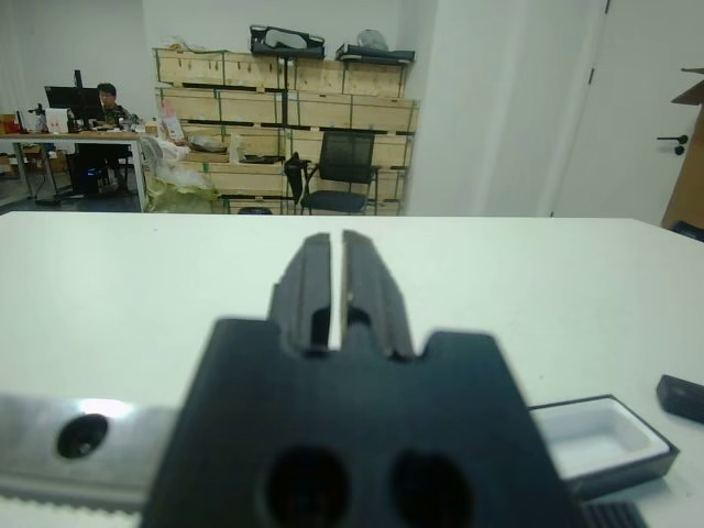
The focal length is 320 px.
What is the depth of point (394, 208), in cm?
245.1
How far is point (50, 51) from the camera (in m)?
2.73
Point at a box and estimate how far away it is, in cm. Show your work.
Position in the image: (602, 464)
Endpoints: (594, 397), (621, 488)
Size in pixels = √((621 − 594)² + (488 − 397)²) = 95 px
Actual size ≈ 5.5 cm
Depth = focal length × actual size ÷ size in pixels = 320 × 5.5 ÷ 95 = 18.5 cm
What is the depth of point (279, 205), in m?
2.20
